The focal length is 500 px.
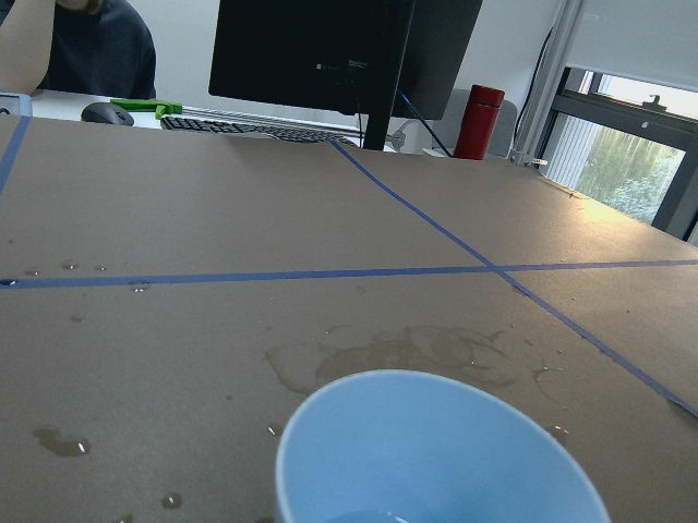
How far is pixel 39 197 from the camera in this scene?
40.5 cm

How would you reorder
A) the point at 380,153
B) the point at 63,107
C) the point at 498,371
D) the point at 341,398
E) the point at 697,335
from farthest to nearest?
the point at 63,107 → the point at 380,153 → the point at 697,335 → the point at 498,371 → the point at 341,398

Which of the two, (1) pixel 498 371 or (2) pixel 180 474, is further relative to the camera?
(1) pixel 498 371

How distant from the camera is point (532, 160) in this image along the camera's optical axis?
36.35 inches

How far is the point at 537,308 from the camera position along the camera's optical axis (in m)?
0.41

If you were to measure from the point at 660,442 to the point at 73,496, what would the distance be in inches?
11.64

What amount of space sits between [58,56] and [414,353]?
1261 mm

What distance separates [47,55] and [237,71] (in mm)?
521

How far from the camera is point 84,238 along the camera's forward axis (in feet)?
1.19

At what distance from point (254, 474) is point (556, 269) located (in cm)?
38.5

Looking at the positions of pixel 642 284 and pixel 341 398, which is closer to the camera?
pixel 341 398

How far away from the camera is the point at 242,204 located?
19.03 inches

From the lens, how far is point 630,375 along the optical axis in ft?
1.13

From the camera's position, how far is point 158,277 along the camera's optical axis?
33.3 cm

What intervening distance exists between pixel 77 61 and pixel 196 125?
40.5 centimetres

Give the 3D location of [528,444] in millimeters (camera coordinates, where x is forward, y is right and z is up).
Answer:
(179, 64, -66)

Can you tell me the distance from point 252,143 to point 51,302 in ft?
1.48

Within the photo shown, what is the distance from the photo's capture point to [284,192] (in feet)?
1.76

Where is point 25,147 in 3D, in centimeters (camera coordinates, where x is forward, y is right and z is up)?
(50.3, -32.5, 11.3)

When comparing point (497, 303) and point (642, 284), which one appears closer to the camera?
point (497, 303)

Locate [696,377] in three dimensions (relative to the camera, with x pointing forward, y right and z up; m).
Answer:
(0.361, 0.250, -0.085)

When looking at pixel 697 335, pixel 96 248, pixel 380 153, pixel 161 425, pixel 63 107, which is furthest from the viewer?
pixel 63 107

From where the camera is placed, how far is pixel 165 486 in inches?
7.70
